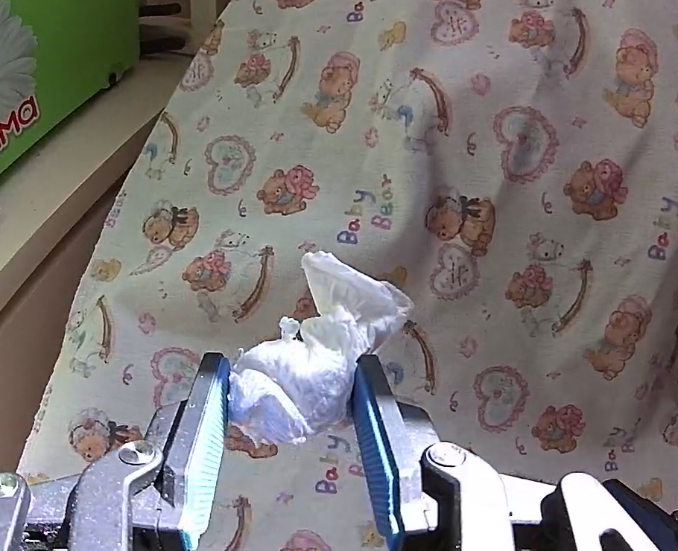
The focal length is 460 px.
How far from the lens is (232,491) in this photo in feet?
0.635

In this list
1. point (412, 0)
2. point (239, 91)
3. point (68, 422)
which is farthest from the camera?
point (239, 91)

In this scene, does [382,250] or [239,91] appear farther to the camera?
[239,91]

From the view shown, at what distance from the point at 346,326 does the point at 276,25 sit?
21.4cm

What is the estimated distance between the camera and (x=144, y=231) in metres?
0.253

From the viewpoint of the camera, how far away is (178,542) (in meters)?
0.064

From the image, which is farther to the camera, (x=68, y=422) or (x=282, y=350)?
(x=68, y=422)

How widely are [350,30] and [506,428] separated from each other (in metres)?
0.239

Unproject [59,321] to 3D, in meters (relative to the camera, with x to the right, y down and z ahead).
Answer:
(-0.207, 0.037, 0.295)

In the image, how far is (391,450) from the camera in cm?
8.5

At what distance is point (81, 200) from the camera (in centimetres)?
28.1

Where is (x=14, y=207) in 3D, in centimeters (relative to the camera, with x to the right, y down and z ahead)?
(-22.1, -4.5, 25.3)

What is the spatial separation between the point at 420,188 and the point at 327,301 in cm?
10.5

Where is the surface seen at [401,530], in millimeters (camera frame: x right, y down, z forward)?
(12, 43, 69)

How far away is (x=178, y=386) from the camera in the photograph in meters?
0.217

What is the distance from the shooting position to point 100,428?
0.194 meters

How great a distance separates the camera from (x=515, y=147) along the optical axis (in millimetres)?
201

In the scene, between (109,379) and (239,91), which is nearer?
(109,379)

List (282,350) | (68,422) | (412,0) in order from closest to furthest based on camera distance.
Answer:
(282,350)
(68,422)
(412,0)

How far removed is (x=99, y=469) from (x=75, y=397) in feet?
0.511

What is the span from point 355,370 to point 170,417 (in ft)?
0.159

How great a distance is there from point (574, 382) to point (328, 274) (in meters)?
0.175

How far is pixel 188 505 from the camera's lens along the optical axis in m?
0.070
